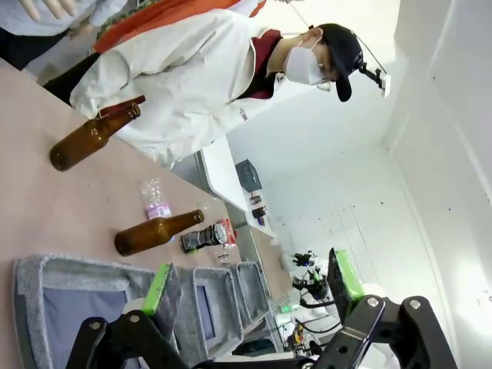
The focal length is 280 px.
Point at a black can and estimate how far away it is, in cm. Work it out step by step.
Pixel: (214, 234)
Endpoints: (180, 244), (226, 231)
Apparent size = √((226 - 180)² + (244 - 231)²) = 48 px
True size ≈ 13.9 cm
Depth = focal length × true size / apparent size = 280 × 13.9 / 48 = 81.1 cm
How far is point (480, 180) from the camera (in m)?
1.62
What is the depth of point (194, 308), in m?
0.52
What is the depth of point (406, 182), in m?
3.13
